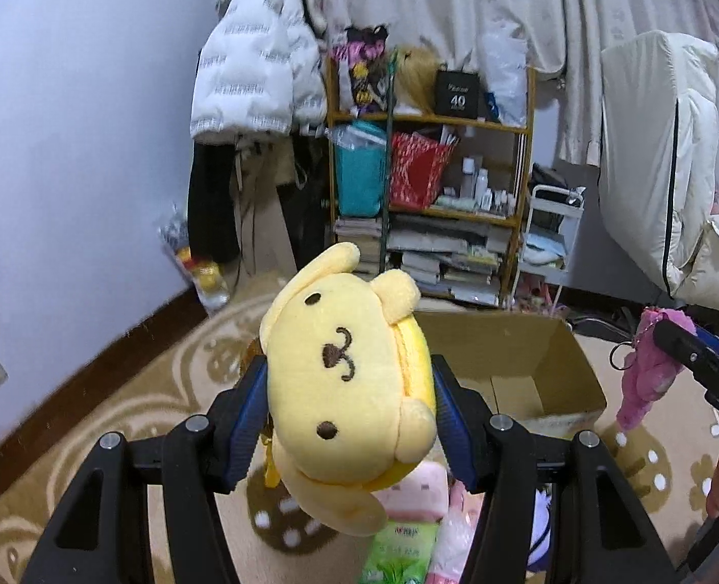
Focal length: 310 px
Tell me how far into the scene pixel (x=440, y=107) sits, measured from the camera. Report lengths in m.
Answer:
about 0.883 m
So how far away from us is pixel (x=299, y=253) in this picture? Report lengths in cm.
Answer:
about 125.4 cm
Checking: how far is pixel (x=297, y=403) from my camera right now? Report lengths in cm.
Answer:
about 9.5 cm
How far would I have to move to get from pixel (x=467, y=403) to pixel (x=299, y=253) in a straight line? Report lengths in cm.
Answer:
about 121.4 cm
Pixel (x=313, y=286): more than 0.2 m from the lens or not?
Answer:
no
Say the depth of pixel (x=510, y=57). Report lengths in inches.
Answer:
about 28.2 in
